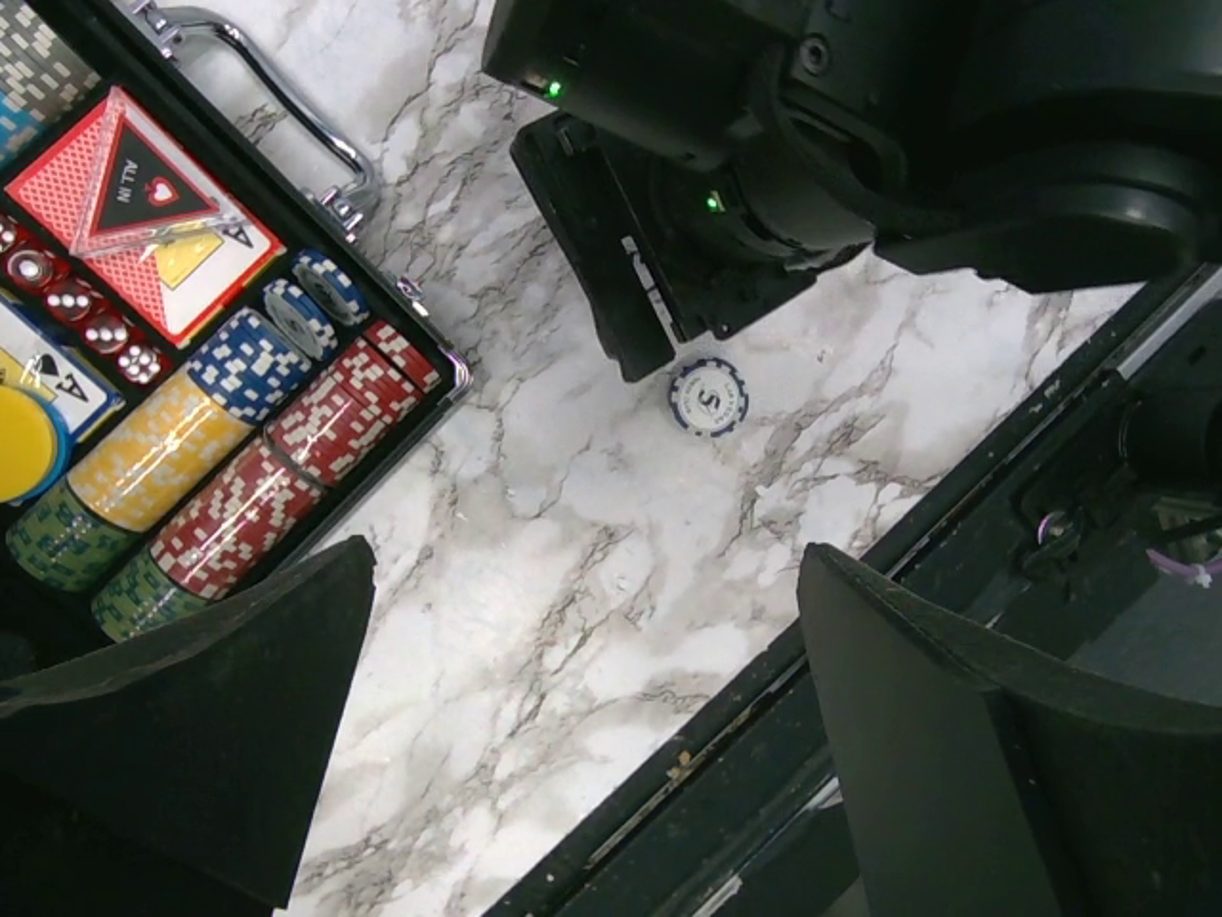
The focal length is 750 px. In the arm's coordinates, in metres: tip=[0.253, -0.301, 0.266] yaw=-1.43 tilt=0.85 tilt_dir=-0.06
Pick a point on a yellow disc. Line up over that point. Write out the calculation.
Yellow disc: pixel (27, 430)
Going straight down, the gripper lands at: (499, 482)
Gap right in the image ≈ -0.201 m
Gap up in the image ≈ 0.029 m
Image right, in the arm's axes = (cos(yaw), sin(yaw)) = (cos(-1.43), sin(-1.43)) = (0.140, -0.990)
Image up, in the arm's axes = (-sin(yaw), cos(yaw)) = (0.990, 0.140)
Move = gap right * image right + gap up * image up = -0.201 * (0.140, -0.990) + 0.029 * (0.990, 0.140) = (0.001, 0.203) m
Goal = tip + move = (0.253, -0.301) + (0.001, 0.203) = (0.254, -0.098) m
Distance to move = sqrt(0.001^2 + 0.203^2) = 0.203 m
Lined up before the move (within 0.02 m)? 0.203 >= 0.02, so no
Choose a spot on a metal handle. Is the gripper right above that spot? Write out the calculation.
Metal handle: pixel (354, 211)
Going straight down, the gripper lands at: (499, 482)
Gap right in the image ≈ -0.068 m
Gap up in the image ≈ 0.129 m
Image right, in the arm's axes = (cos(yaw), sin(yaw)) = (cos(-1.43), sin(-1.43)) = (0.140, -0.990)
Image up, in the arm's axes = (-sin(yaw), cos(yaw)) = (0.990, 0.140)
Move = gap right * image right + gap up * image up = -0.068 * (0.140, -0.990) + 0.129 * (0.990, 0.140) = (0.118, 0.085) m
Goal = tip + move = (0.253, -0.301) + (0.118, 0.085) = (0.371, -0.216) m
Distance to move = sqrt(0.118^2 + 0.085^2) = 0.145 m
Lined up (within 0.02 m)? 0.145 >= 0.02, so no
